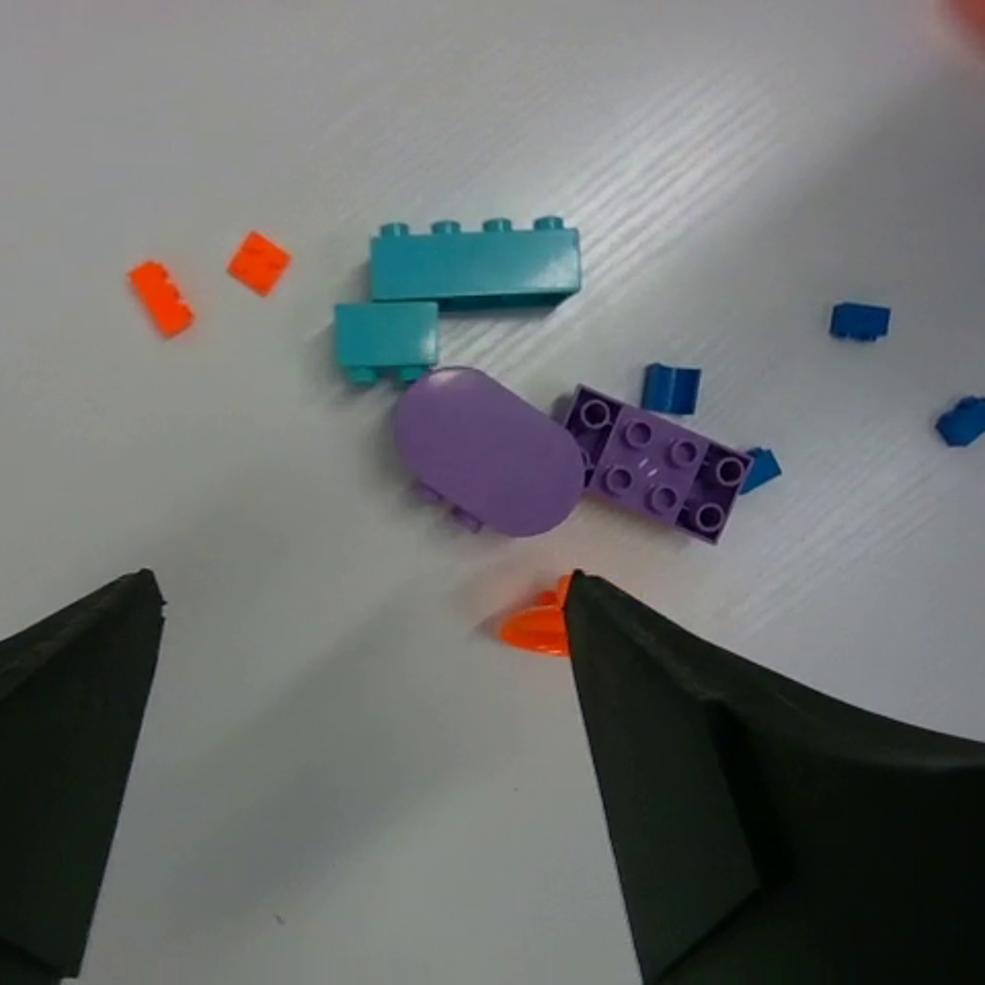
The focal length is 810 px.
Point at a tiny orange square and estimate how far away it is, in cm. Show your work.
Pixel: (261, 261)
Opposite edges: (238, 250), (279, 276)
Size in the image = √((279 − 238)² + (276 − 250)²) = 49 px
Actual size ≈ 1.7 cm
Depth = focal length × actual size ÷ size in the image = 810 × 1.7 ÷ 49 = 28.1 cm
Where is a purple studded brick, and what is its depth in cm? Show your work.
Pixel: (481, 450)
Opposite edges: (405, 395), (566, 516)
Size in the image = √((566 − 405)² + (516 − 395)²) = 201 px
Actual size ≈ 6.2 cm
Depth = focal length × actual size ÷ size in the image = 810 × 6.2 ÷ 201 = 25.0 cm
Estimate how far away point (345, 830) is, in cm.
28.8
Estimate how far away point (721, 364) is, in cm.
27.5
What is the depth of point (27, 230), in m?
0.270
